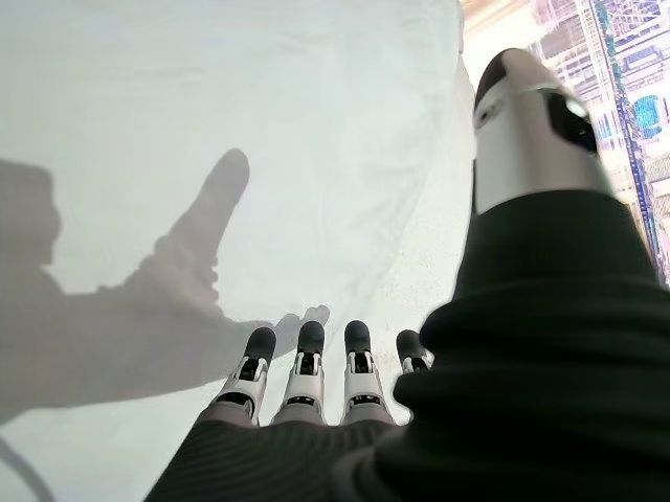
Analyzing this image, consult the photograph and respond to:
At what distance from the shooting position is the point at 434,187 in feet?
1.28

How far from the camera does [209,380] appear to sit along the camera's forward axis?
15.5cm

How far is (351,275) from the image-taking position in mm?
244

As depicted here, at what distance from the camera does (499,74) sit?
0.08 m

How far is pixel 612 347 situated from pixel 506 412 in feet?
0.06

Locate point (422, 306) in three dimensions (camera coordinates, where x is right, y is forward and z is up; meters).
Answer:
(0.100, 0.330, -0.058)

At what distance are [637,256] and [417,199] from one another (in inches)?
12.12

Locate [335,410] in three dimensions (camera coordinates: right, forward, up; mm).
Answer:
(6, 214, -107)

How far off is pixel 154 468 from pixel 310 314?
108 mm

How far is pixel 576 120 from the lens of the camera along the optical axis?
0.211 feet

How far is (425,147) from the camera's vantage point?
1.261ft

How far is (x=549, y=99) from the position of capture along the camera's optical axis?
6.6 centimetres

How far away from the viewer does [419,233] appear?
342 mm

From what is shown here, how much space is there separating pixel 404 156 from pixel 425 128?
0.08 metres

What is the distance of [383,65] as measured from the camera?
1.090 ft

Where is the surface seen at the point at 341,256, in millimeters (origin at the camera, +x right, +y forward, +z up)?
(12, 237, -4)
